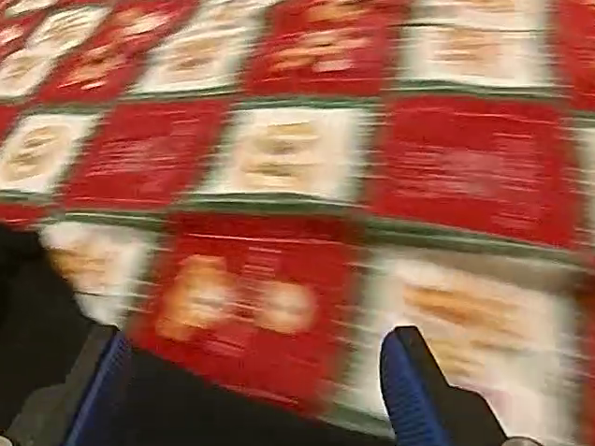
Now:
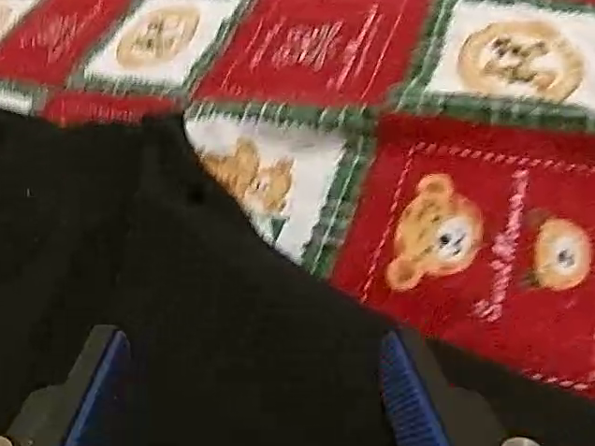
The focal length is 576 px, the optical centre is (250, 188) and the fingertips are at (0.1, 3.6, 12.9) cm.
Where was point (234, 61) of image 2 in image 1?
[82, 173]
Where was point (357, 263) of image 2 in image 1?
[148, 322]
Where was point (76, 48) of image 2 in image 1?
out of view
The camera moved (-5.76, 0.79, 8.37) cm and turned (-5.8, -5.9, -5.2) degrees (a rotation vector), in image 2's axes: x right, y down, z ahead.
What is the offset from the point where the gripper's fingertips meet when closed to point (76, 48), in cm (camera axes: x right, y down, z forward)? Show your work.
Match in image 1: out of view, so can't triangulate
Depth by eye ≈ 33.5 cm
Right of the camera ≈ -10.7 cm
Down from the camera ≈ -8.7 cm
Offset = (right, down, depth) − fingertips = (-10.7, -8.7, 33.5) − (0.1, 3.6, 12.9) = (-10.8, -12.3, 20.6) cm
If I closed now, would that point be between the fingertips? no
